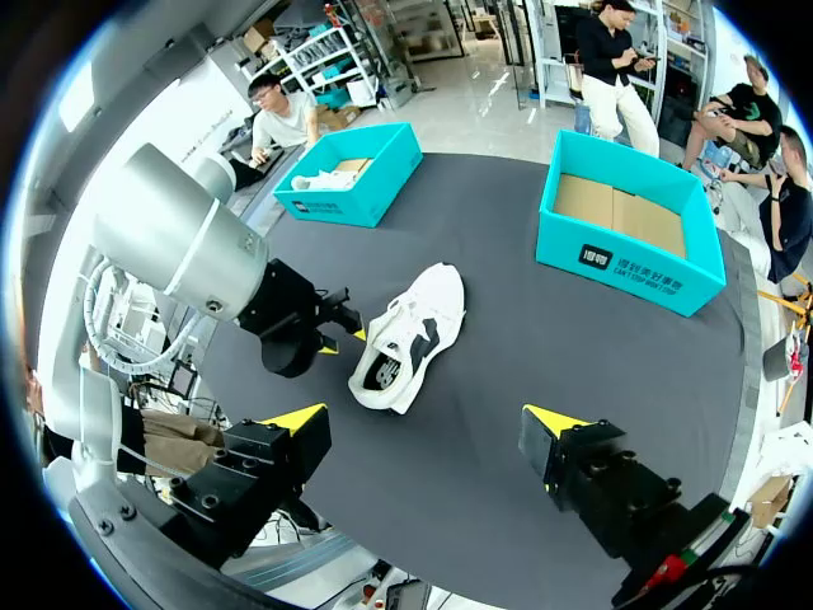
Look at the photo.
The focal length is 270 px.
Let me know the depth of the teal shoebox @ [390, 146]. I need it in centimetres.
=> 58.2 centimetres from the camera.
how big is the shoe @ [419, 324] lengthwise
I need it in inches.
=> 11.1 inches end to end.
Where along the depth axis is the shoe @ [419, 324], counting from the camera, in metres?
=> It's 0.423 metres away.
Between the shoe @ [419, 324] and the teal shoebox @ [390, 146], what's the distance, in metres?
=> Around 0.476 metres, point to point.
